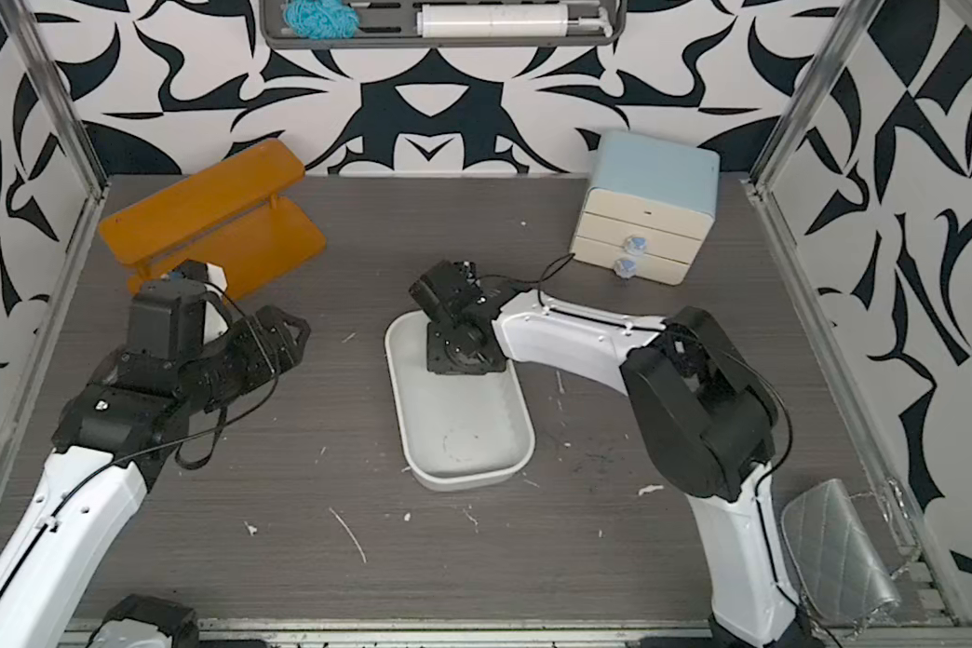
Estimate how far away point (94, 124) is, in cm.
116.7
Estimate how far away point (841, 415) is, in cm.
95.7
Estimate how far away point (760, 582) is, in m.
0.610
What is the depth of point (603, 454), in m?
0.910
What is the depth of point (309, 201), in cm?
120.7
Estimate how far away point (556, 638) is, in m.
0.788
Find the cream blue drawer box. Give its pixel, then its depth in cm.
(650, 209), 98.7 cm
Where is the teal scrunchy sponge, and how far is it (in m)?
(311, 14), 0.923 m
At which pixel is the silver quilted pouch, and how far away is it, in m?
(840, 575), 0.763 m
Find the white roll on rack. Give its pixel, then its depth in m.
(433, 20), 0.913 m
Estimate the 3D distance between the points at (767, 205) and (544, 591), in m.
0.800
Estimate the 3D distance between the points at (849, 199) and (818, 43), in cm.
24.0
